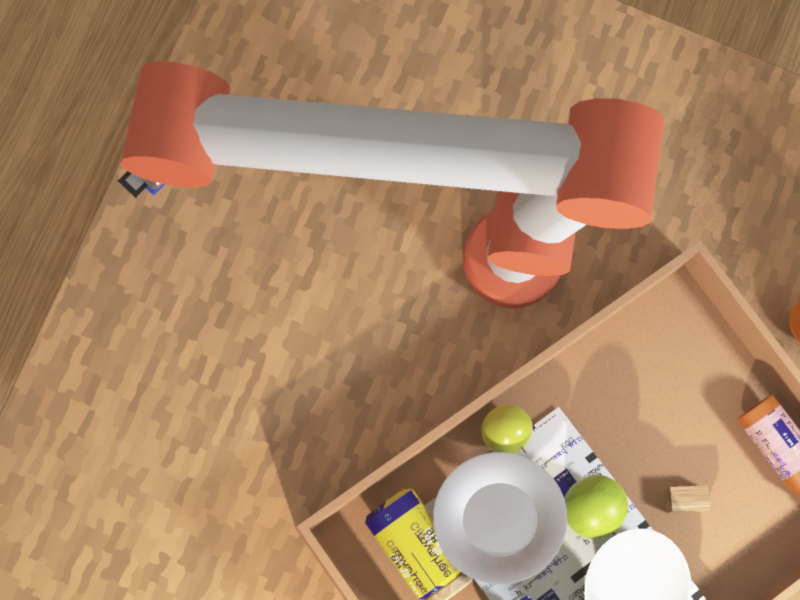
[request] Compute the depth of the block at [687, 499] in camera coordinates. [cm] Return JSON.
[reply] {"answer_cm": 186}
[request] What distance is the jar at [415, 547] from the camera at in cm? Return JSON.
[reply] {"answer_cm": 179}
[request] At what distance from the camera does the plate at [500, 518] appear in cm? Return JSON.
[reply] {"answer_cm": 181}
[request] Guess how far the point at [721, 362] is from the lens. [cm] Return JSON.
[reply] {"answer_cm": 193}
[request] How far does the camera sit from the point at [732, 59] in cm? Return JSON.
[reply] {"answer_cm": 202}
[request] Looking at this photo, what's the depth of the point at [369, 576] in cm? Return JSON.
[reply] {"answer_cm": 184}
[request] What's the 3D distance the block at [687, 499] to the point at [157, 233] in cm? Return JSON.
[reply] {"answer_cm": 73}
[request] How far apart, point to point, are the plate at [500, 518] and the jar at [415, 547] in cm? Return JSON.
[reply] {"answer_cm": 11}
